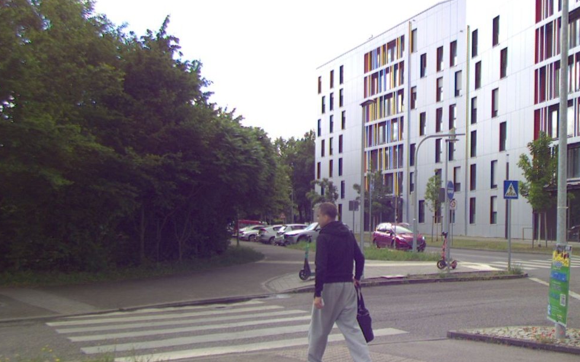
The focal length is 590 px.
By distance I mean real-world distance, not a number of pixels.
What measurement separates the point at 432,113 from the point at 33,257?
4292 cm

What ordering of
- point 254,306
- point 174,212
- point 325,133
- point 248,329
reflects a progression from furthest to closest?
point 325,133 → point 174,212 → point 254,306 → point 248,329

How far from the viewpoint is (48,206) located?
18062 millimetres

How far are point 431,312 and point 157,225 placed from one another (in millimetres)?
13962

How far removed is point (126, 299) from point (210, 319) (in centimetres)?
358

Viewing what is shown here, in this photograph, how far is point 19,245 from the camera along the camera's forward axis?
17.6 metres

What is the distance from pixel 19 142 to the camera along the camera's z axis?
1492 cm

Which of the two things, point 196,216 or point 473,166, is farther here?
point 473,166

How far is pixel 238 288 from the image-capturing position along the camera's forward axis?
1522 cm

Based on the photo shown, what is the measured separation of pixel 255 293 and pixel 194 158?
261 inches

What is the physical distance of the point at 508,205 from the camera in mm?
41445

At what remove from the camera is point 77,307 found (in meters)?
12.3

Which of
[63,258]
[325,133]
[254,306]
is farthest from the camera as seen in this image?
[325,133]

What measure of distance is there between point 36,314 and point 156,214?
39.8 ft

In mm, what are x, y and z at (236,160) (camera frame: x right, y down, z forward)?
(-1696, -634, 19500)

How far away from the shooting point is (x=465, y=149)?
5133cm

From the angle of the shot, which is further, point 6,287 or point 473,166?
point 473,166

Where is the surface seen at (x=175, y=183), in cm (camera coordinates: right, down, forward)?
(-395, 11, 2130)

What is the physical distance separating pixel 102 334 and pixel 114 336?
14.8 inches

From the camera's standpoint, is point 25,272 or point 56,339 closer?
point 56,339

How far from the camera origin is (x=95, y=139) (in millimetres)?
17507

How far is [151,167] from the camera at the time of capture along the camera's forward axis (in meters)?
18.7

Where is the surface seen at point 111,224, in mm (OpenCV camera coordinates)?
(-5648, 1372, 19578)
